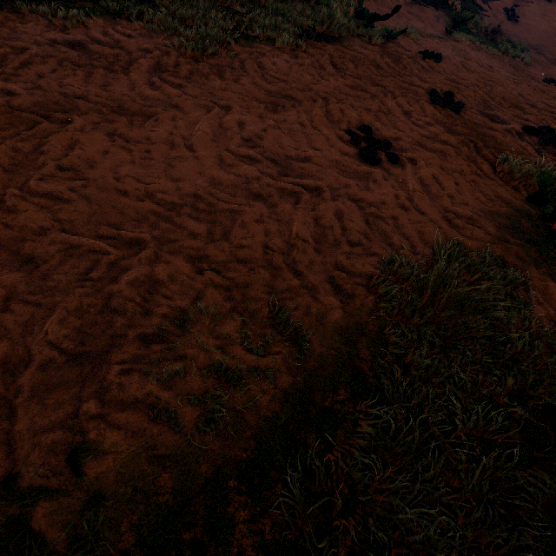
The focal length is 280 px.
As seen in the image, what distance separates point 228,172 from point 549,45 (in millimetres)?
15053

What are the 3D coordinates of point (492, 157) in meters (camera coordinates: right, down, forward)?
(2.59, -1.46, 3.36)

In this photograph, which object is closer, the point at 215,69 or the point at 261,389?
the point at 261,389

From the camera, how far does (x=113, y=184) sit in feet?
6.00

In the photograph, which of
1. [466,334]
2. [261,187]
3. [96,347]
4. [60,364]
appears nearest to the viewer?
[60,364]

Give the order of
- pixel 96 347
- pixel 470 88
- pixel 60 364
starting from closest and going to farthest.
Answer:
pixel 60 364
pixel 96 347
pixel 470 88

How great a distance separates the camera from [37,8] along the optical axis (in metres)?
3.21

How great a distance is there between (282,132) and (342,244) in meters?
1.49

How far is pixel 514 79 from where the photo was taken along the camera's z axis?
6688mm

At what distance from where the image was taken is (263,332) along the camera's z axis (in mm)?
1408

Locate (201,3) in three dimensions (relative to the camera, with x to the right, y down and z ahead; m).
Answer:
(-1.19, -4.26, 4.31)

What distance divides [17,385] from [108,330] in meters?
0.35

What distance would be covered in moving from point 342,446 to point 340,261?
105 centimetres

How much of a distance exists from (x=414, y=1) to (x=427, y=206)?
37.4 feet

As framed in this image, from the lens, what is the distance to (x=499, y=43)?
28.2ft

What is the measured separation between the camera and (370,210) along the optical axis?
219 centimetres

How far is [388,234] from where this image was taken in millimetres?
2074

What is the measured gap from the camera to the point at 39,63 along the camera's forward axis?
254 centimetres

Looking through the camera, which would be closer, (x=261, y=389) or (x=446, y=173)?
(x=261, y=389)

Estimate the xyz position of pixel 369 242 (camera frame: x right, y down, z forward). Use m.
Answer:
(0.66, -0.25, 1.99)

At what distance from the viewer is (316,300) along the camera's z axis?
160 centimetres

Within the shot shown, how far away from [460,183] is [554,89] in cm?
748

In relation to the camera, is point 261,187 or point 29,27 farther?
point 29,27
